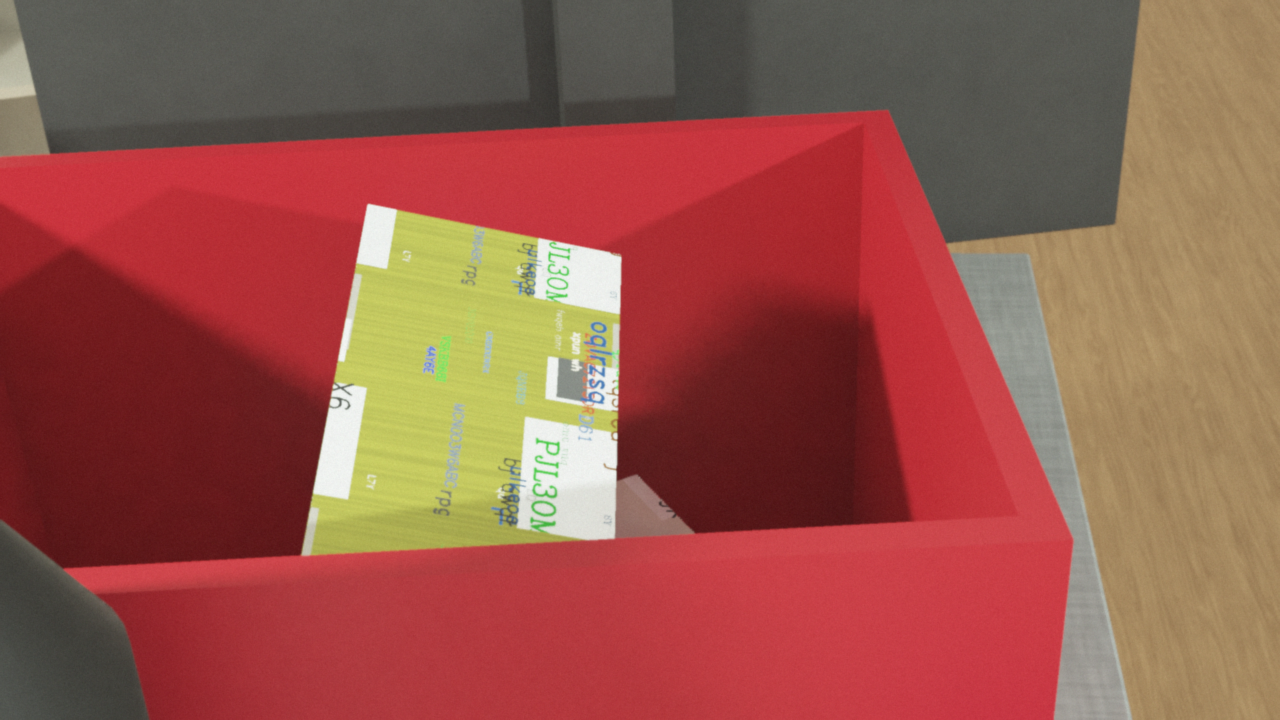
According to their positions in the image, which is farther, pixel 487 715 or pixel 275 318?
pixel 275 318

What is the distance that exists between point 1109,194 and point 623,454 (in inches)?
13.17

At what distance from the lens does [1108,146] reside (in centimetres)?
91.0

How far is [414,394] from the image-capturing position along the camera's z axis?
544mm

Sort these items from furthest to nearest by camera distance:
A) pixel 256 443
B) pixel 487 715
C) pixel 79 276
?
pixel 256 443 → pixel 79 276 → pixel 487 715

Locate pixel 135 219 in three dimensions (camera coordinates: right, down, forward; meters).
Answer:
(-0.211, -0.059, 0.703)

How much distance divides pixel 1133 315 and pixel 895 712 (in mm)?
2229

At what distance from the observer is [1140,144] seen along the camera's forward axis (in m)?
3.14

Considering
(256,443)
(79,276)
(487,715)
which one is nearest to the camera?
(487,715)

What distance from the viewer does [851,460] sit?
2.553 ft

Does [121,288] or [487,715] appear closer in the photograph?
[487,715]

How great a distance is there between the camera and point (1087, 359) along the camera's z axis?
2481 millimetres

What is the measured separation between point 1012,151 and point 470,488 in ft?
1.57

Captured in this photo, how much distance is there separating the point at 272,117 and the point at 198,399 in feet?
0.52

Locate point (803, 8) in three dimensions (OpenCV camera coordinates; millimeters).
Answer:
(82, -176, 843)

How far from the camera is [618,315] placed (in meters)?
0.59

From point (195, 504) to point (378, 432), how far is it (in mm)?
280

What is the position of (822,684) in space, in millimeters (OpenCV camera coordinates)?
(51, 90, 467)

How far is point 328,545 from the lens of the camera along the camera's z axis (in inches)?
19.46

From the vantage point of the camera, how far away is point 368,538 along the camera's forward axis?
50.0cm

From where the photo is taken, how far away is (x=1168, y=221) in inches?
112.58

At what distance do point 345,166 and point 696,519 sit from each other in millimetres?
235
